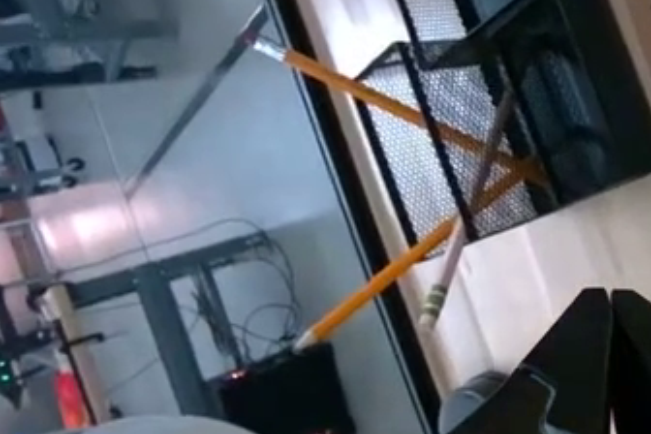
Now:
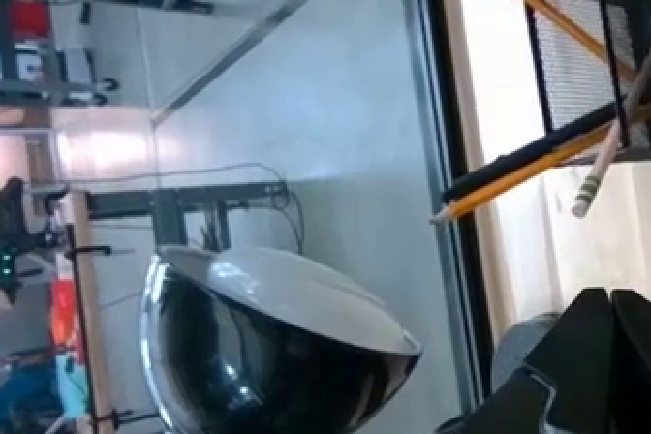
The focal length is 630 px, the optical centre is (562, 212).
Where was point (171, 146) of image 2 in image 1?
[149, 215]
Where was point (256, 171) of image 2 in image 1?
[235, 226]
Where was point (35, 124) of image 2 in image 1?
[15, 216]
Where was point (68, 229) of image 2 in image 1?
[57, 324]
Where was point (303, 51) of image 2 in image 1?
[253, 98]
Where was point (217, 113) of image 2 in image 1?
[186, 173]
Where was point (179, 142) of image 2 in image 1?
[156, 210]
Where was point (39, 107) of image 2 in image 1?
[14, 199]
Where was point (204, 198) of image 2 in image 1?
[188, 263]
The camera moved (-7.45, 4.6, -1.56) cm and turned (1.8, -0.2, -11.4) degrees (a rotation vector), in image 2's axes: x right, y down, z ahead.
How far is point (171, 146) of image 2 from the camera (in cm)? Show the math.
Same point in image 1: (149, 215)
Lens distortion: small
Corrected for the turn = (149, 215) rotated by (-1.8, 0.2, 11.4) degrees = (158, 153)
Shift in x = 158 - 171 = -13 px
Pixels from centre = 158 - 562 = -404 px
Depth = (focal length * move right - pixels from centre * move ahead) / shift = (630 * (-7.45) - (-404) * (-1.56)) / (-13) = (-4693.5 - 630.24) / (-13) = -5323.74 / (-13) = 409.5 cm
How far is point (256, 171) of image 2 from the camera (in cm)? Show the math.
Same point in image 1: (235, 226)
Lens distortion: small
Corrected for the turn = (235, 226) rotated by (-1.8, 0.2, 11.4) degrees = (240, 181)
Shift in x = 240 - 256 = -16 px
Pixels from centre = 240 - 562 = -322 px
Depth = (focal length * move right - pixels from centre * move ahead) / shift = (630 * (-7.45) - (-322) * (-1.56)) / (-16) = (-4693.5 - 502.32) / (-16) = -5195.82 / (-16) = 324.7 cm
